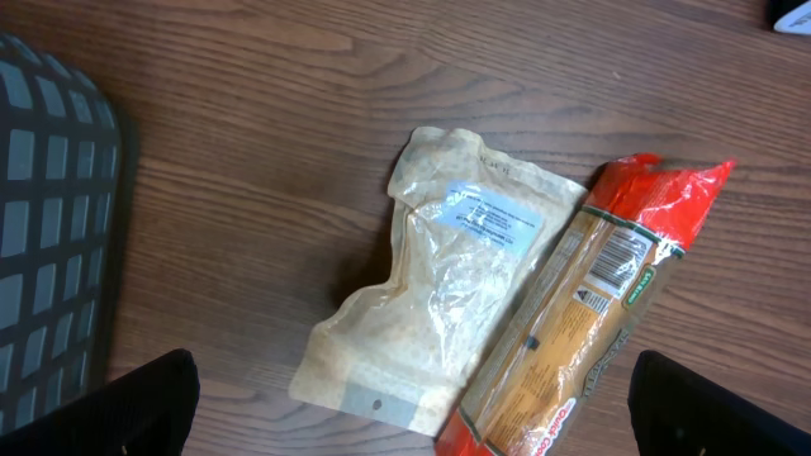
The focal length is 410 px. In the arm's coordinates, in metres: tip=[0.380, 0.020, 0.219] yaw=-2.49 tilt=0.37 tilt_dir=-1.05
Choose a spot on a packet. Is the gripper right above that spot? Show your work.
Packet: at (395, 354)
Where the gripper would land: (392, 251)
Offset right in the image ≈ 0.003 m
Offset up in the image ≈ -0.072 m
Image right, in the arm's axes = (cos(yaw), sin(yaw)) = (cos(-2.49), sin(-2.49)) = (-0.795, -0.606)
Image up, in the arm's axes = (-sin(yaw), cos(yaw)) = (0.606, -0.795)
Move = offset right * image right + offset up * image up = 0.003 * (-0.795, -0.606) + (-0.072) * (0.606, -0.795) = (-0.046, 0.055) m
Goal = tip + move = (0.380, 0.020) + (-0.046, 0.055) = (0.334, 0.075) m
Distance to move = sqrt((-0.046)^2 + 0.055^2) = 0.072 m
Lined up (within 0.02 m)? 0.072 >= 0.02, so no
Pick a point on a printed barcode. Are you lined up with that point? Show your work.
Printed barcode: at (617, 264)
Where the gripper would land: (392, 251)
Offset right in the image ≈ 0.148 m
Offset up in the image ≈ -0.004 m
Image right, in the arm's axes = (cos(yaw), sin(yaw)) = (cos(-2.49), sin(-2.49)) = (-0.795, -0.606)
Image up, in the arm's axes = (-sin(yaw), cos(yaw)) = (0.606, -0.795)
Move = offset right * image right + offset up * image up = 0.148 * (-0.795, -0.606) + (-0.004) * (0.606, -0.795) = (-0.120, -0.087) m
Goal = tip + move = (0.380, 0.020) + (-0.120, -0.087) = (0.260, -0.067) m
Distance to move = sqrt((-0.120)^2 + (-0.087)^2) = 0.148 m
Lined up (within 0.02 m)? 0.148 >= 0.02, so no
